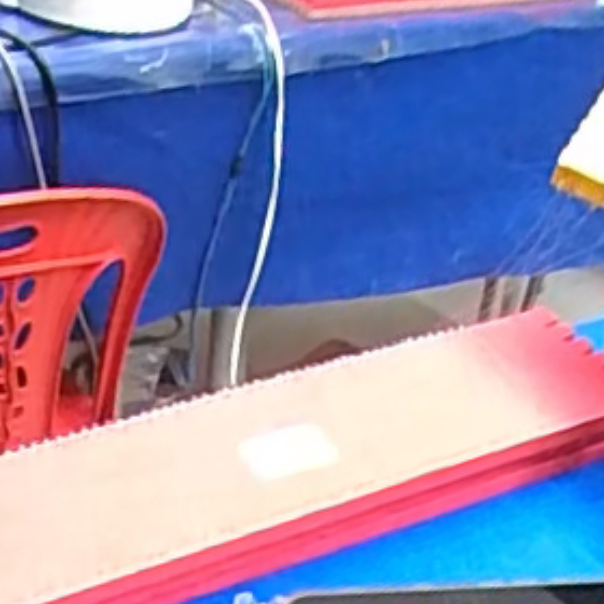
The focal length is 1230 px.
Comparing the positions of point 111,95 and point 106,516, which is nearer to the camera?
point 106,516

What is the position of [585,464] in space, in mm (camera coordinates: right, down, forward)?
(128, 74, 577)

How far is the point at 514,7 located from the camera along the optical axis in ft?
4.170

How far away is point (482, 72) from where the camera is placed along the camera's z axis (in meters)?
1.279

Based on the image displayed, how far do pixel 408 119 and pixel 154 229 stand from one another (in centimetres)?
31.9

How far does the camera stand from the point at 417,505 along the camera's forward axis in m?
0.519

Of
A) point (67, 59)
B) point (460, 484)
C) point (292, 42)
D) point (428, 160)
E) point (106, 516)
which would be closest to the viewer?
point (106, 516)

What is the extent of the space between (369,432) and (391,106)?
77.7 centimetres

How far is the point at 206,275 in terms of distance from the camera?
1.272 metres

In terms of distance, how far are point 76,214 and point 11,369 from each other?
0.164 m

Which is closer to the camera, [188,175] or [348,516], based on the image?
[348,516]

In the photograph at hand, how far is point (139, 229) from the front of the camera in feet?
3.508

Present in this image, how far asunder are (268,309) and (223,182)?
0.180 m

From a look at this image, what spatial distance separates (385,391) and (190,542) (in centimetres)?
12.7

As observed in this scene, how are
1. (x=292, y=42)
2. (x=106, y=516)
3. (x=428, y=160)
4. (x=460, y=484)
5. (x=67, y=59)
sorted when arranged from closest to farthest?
(x=106, y=516) < (x=460, y=484) < (x=67, y=59) < (x=292, y=42) < (x=428, y=160)

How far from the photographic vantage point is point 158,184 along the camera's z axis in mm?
1187

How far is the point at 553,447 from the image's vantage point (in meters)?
0.555

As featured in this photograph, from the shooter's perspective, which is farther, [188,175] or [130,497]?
[188,175]

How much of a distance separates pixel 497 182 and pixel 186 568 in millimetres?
959

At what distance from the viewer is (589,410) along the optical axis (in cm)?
56.3

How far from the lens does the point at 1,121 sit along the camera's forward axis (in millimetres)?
1058

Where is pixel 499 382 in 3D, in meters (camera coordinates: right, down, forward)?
(0.088, 0.036, 0.564)

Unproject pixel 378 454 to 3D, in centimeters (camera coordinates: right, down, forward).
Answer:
(3.1, 6.2, 50.7)
